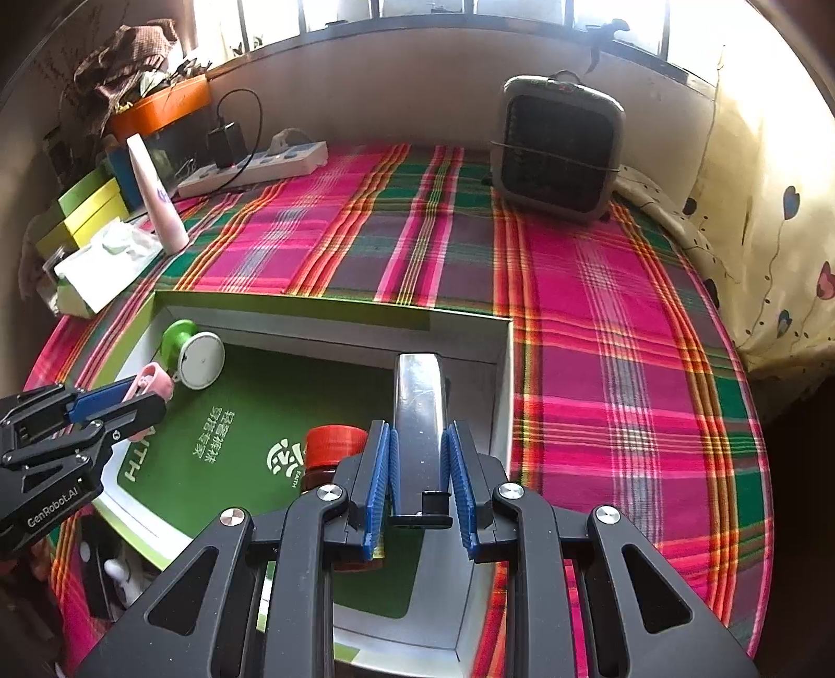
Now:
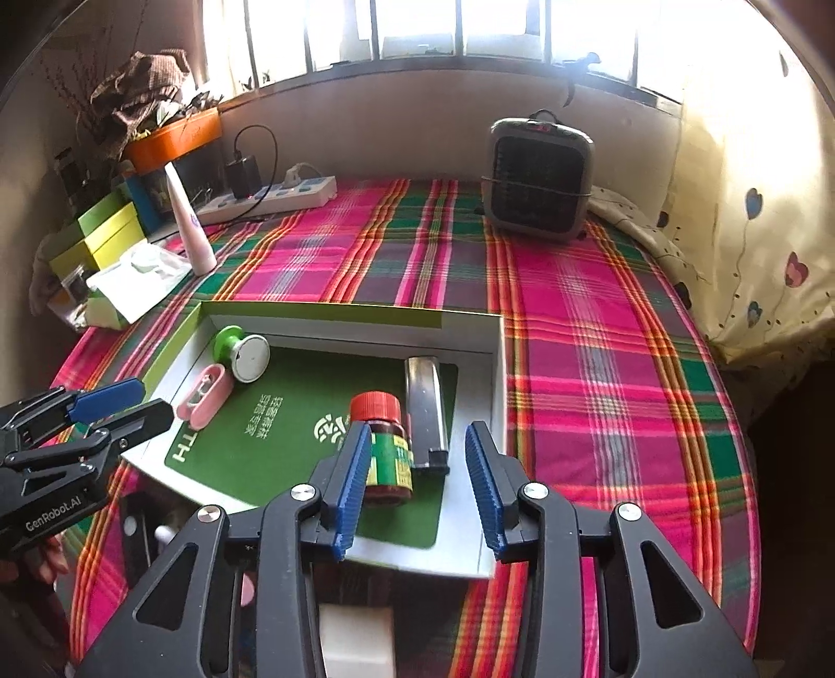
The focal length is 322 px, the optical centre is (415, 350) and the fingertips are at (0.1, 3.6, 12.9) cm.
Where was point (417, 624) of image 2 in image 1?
out of view
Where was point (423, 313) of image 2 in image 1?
[407, 311]
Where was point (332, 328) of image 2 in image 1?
[298, 326]
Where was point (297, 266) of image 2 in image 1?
[270, 243]
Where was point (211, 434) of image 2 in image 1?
[160, 451]
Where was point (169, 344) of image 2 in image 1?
[124, 339]
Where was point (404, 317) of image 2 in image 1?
[383, 316]
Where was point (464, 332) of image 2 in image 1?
[458, 337]
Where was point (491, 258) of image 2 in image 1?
[500, 237]
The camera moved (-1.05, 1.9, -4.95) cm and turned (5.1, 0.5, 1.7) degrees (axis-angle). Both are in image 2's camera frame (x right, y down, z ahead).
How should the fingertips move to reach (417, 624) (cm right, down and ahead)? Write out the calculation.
Match in image 1: out of view, so can't triangulate
Depth by eye ≈ 11.0 cm
Right of the camera ≈ 0.1 cm
Down from the camera ≈ 12.9 cm
Offset = (right, down, depth) − fingertips = (0.1, 12.9, 11.0) − (0.1, 3.6, 12.9) = (0.0, 9.3, -1.9) cm
Would closing now pinch that exact spot? no
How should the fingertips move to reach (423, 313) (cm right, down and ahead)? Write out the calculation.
Match in image 1: (407, 311)
Lens distortion: small
Corrected for the turn = (407, 311) rotated by (-5.1, -0.5, -1.7) degrees = (404, 340)
Parallax in y = 340 − 313 = 27 px
Pixels from centre = 340 − 350 = -10 px
Depth = (focal length × move down − pixels from centre × move ahead) ÷ parallax = (322 × 1.9 − (-10) × (-4.95)) ÷ 27 = (611.8 − 49.5) ÷ 27 = 562.3 ÷ 27 = 20.8 cm
Right of the camera = (x − centre x) × depth ÷ focal length = (423 − 415) × 20.8 ÷ 322 = 0.5 cm
Down from the camera = (y − centre y) × depth ÷ focal length = (313 − 350) × 20.8 ÷ 322 = -2.4 cm
Offset = (right, down, depth) − fingertips = (0.5, -2.4, 20.8) − (0.1, 3.6, 12.9) = (0.4, -6.0, 7.9) cm
Would closing now pinch that exact spot? no
